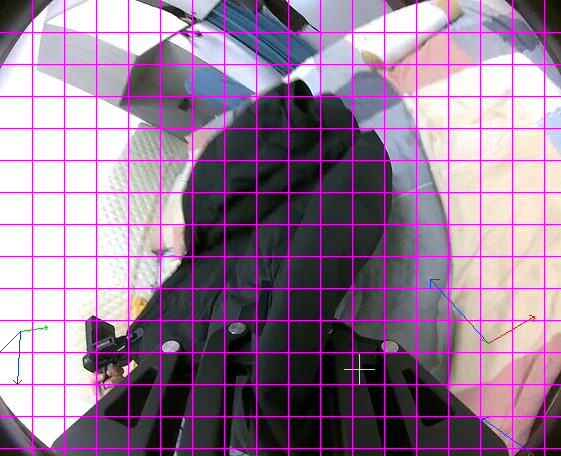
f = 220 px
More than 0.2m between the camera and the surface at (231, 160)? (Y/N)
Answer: Y
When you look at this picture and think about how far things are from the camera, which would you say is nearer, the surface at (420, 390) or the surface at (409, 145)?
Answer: The surface at (420, 390)
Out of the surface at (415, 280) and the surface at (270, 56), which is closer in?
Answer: The surface at (415, 280)
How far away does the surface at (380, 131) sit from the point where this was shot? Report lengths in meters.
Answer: 0.310m
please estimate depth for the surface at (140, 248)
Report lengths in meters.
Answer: 1.007m
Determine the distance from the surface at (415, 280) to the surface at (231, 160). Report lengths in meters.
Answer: 0.335m
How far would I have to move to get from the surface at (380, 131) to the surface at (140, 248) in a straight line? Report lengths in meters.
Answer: 1.185m
